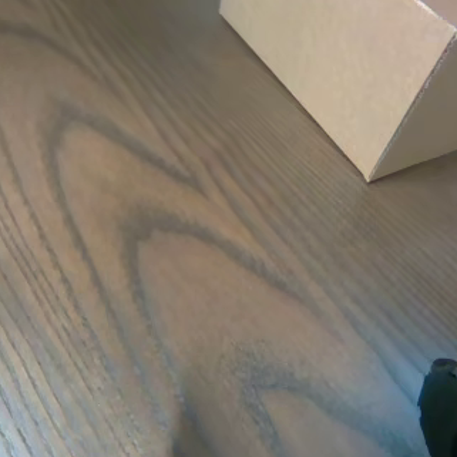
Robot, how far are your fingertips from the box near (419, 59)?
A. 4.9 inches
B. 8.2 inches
B
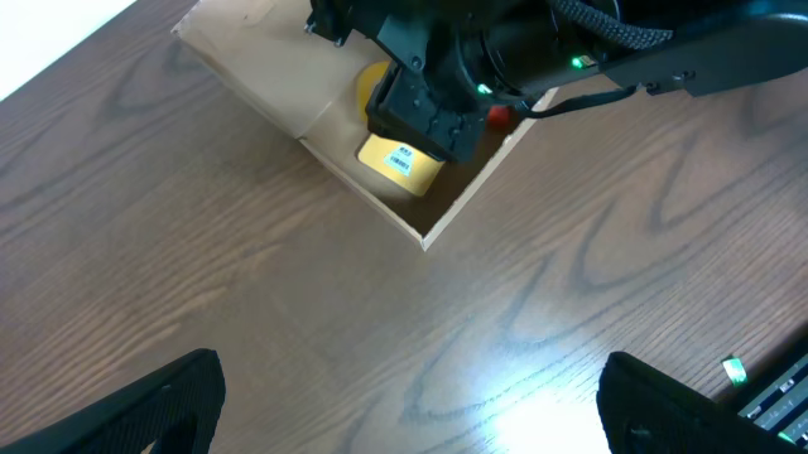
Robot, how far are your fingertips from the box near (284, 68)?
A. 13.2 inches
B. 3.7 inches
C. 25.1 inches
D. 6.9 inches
A
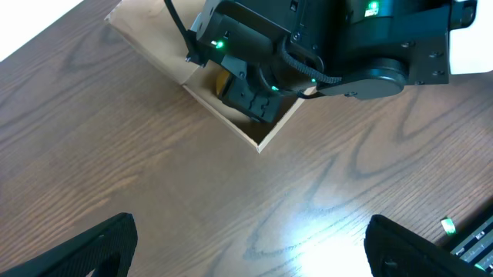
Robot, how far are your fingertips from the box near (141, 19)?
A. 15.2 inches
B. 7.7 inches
A
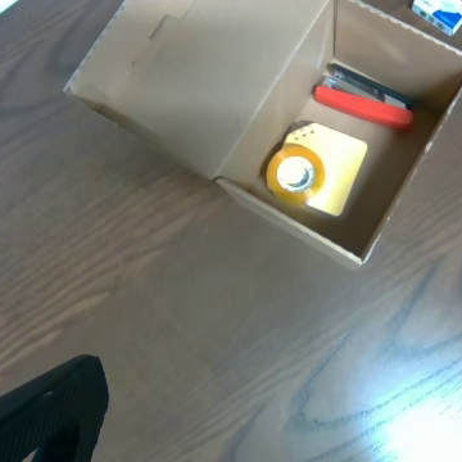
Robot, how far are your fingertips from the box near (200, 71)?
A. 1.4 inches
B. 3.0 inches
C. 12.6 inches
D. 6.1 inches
C
